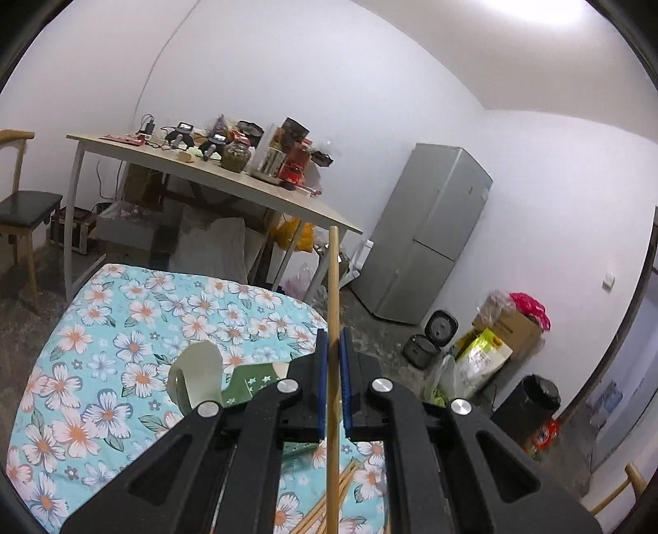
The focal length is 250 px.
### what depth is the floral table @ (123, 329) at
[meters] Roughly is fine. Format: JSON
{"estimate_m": 0.31}

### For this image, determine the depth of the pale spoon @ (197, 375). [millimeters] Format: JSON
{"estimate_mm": 184}

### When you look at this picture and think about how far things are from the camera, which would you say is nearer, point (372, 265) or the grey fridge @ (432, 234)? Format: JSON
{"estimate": "grey fridge @ (432, 234)"}

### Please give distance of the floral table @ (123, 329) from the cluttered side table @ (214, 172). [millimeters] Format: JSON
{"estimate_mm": 611}

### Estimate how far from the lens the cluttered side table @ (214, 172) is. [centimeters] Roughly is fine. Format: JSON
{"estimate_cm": 73}

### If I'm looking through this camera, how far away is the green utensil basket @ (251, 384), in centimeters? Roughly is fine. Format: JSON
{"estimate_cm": 23}

